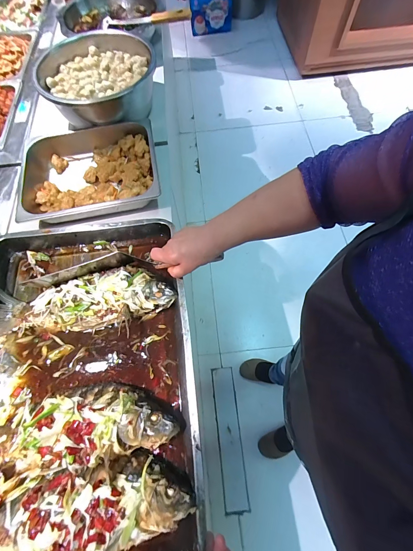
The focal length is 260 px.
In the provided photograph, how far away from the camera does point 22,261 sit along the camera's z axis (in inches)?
22.91

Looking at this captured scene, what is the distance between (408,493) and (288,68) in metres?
2.62

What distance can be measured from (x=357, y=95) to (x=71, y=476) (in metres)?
2.73

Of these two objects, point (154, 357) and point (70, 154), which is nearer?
point (154, 357)

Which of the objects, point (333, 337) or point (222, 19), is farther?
point (222, 19)

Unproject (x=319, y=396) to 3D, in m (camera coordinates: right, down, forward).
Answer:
(0.094, 0.100, 0.219)

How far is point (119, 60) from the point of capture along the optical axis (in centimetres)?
71.8

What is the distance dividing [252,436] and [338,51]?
102.41 inches

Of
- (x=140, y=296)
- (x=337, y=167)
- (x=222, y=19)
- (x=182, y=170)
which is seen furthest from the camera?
(x=222, y=19)

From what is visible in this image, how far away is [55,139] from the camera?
2.188 ft

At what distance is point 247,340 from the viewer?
51.59 inches

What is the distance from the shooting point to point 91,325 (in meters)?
0.51

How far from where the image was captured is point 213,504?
1.03 meters

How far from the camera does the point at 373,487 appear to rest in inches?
6.75

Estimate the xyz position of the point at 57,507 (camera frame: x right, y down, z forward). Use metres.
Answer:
(-0.208, 0.324, 0.368)

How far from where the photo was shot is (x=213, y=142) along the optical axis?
1.85 m

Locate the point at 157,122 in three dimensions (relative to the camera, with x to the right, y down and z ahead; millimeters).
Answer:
(-319, -1008, 1730)

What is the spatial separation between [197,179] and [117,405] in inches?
60.56

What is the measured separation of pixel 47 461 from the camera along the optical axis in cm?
41.1

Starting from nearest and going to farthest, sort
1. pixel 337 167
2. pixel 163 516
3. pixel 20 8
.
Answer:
pixel 337 167
pixel 163 516
pixel 20 8

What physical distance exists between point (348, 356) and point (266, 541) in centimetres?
124.9

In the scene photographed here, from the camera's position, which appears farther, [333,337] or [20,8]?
[20,8]

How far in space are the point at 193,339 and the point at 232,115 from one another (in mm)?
1644
